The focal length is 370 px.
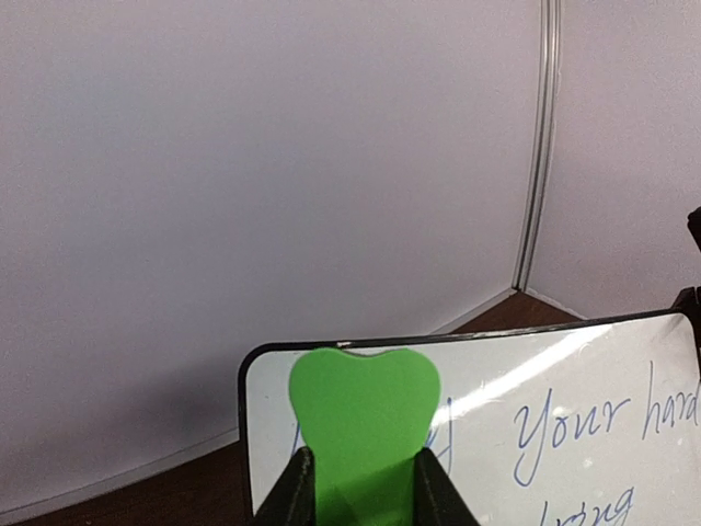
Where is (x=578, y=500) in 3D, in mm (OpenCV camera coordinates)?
(167, 171, 210)

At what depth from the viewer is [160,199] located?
1.030ft

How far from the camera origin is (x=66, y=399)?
0.978 feet

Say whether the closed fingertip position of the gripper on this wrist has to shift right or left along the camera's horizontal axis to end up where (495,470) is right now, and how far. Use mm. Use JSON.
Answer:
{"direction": "right", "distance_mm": 93}

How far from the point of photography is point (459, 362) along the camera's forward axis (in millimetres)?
241

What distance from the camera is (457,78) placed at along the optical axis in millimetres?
501

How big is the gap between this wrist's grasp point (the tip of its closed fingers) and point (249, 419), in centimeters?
15.5

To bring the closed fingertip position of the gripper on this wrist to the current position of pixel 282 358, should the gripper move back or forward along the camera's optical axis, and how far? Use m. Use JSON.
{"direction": "forward", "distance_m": 0.144}

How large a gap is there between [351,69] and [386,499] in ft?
1.407

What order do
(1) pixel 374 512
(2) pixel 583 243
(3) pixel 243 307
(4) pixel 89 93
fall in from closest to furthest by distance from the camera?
(1) pixel 374 512
(4) pixel 89 93
(3) pixel 243 307
(2) pixel 583 243

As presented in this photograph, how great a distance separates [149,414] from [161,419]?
1.8cm

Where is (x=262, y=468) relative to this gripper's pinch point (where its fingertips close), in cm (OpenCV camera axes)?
(-6.5, 7.4, 12.0)

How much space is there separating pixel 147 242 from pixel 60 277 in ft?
0.315

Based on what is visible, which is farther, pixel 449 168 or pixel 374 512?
pixel 449 168

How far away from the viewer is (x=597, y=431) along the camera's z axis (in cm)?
22.6

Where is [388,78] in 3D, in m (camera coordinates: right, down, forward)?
(0.037, -0.251, 0.427)

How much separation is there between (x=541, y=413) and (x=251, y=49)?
0.412m

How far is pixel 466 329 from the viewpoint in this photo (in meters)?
0.666

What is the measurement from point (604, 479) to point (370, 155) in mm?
432

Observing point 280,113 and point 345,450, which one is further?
point 280,113

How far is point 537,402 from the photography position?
233mm

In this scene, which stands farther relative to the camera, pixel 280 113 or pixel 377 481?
pixel 280 113

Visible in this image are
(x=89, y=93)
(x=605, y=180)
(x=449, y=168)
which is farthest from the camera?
(x=605, y=180)

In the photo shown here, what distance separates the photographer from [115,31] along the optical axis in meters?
0.226

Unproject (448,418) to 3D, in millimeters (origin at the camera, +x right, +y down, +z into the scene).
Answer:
(60, 97, 230)

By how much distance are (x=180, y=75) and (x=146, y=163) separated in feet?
0.292

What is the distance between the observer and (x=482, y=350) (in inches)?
9.58
